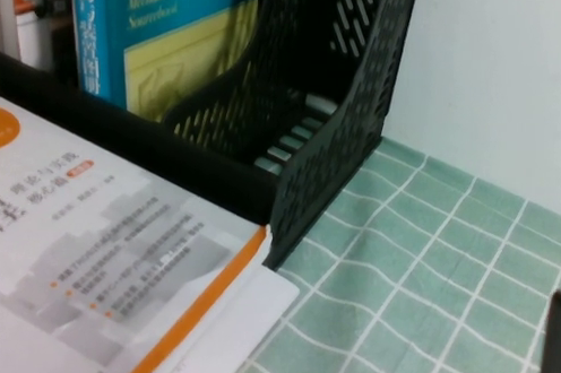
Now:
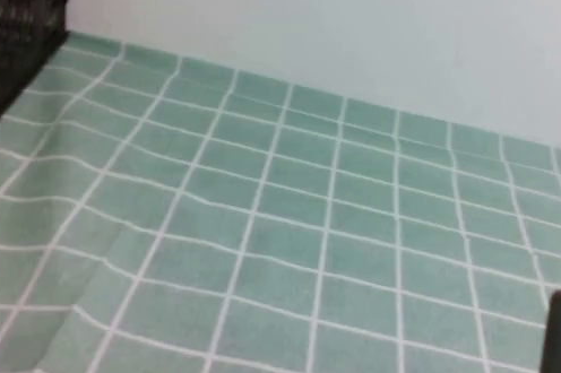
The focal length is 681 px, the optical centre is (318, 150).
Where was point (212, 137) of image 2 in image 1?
[494, 268]
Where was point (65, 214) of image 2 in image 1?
[364, 324]
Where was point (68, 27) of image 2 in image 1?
[383, 134]
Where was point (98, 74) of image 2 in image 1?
[402, 183]
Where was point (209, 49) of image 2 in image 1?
[504, 175]
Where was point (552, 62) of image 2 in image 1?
out of view
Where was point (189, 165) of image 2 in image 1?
[471, 295]
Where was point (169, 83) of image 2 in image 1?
[461, 201]
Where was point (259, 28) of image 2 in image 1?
[558, 167]
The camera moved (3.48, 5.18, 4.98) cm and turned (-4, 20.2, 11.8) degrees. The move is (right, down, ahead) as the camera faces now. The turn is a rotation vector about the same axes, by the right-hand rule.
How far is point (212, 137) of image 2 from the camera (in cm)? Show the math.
Match in image 1: (494, 268)
Lens distortion: small
With the camera's turn undone = (494, 268) rotated by (4, -20.2, -11.8) degrees = (266, 204)
Shift in y = 204 - 137 = 67 px
Pixels from centre = 204 - 150 = 54 px
Depth = (focal length * move down - pixels from centre * move ahead) / shift = (681 * 5.18 - 54 * 4.98) / 67 = (3527.58 - 268.92) / 67 = 3258.66 / 67 = 48.6 cm
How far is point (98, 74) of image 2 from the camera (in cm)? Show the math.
Match in image 1: (402, 183)
Lens distortion: small
With the camera's turn undone = (402, 183) rotated by (4, -20.2, -11.8) degrees = (160, 142)
Shift in y = 142 - 74 = 68 px
Pixels from centre = 142 - 150 = -8 px
Depth = (focal length * move down - pixels from centre * move ahead) / shift = (681 * 5.18 - (-8) * 4.98) / 68 = (3527.58 - (-39.84)) / 68 = 3567.42 / 68 = 52.5 cm
